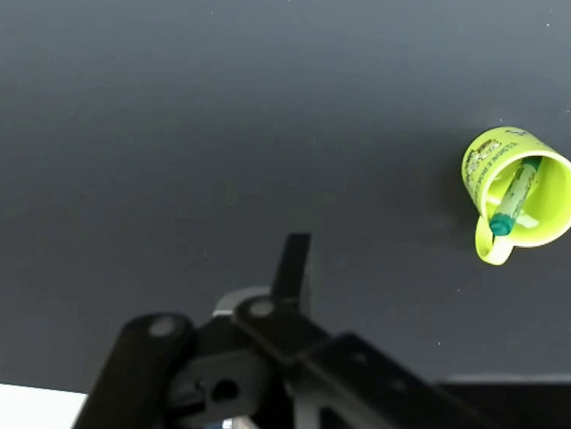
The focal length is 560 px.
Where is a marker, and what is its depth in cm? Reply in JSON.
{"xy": [510, 215], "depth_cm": 46.7}
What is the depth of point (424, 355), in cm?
63.5
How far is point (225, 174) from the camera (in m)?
0.56
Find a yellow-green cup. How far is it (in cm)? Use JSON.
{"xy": [503, 146], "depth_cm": 49.0}
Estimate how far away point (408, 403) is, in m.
0.08
